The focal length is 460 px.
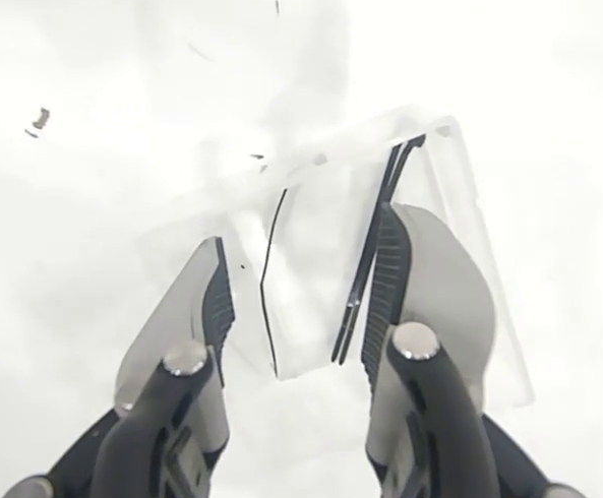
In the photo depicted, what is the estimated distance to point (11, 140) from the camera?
0.157 metres

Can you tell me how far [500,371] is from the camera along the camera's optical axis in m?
0.184

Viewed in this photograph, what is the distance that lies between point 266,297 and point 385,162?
0.067 m

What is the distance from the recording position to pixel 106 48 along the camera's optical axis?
0.474 feet

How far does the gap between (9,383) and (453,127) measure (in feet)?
0.687

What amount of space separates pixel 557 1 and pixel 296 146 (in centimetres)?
9.0

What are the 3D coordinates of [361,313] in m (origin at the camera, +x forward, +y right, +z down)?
(0.176, 0.023, 0.025)

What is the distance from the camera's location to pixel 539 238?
163mm

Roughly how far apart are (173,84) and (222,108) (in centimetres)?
1.8

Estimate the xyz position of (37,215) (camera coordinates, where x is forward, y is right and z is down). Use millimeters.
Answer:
(167, -99, -13)

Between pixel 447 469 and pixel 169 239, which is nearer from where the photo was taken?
pixel 447 469

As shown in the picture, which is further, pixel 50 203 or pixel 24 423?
pixel 24 423

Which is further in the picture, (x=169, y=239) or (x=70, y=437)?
(x=70, y=437)

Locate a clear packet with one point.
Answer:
(319, 164)

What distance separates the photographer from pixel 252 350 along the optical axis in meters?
0.185

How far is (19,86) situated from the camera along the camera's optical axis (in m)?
0.150

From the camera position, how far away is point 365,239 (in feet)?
0.541

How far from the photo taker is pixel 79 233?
0.555ft
